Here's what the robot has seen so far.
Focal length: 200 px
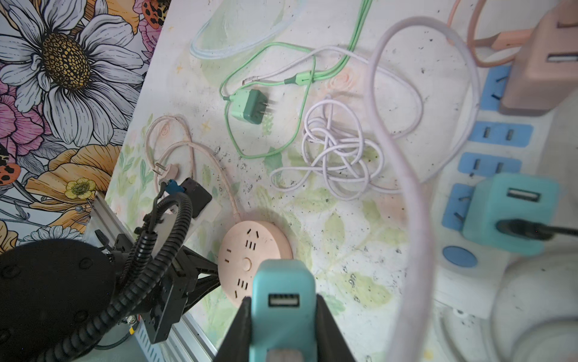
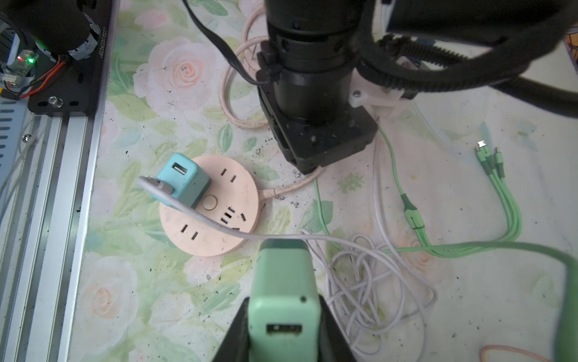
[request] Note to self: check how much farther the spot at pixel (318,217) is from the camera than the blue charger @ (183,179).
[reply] Roughly 6.5cm.
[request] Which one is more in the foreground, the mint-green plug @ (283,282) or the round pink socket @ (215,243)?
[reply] It's the mint-green plug.
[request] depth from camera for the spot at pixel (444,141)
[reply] 27.8cm or so.
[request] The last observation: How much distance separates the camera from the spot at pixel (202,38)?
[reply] 28.8cm.
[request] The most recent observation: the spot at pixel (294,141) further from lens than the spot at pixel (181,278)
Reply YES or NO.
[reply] NO
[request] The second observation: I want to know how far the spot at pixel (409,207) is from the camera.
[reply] Looks like 24.3cm.
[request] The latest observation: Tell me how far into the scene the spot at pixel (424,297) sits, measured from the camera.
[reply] Roughly 23.2cm from the viewpoint.
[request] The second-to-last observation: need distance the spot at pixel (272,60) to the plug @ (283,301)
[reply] 33.0cm or so.
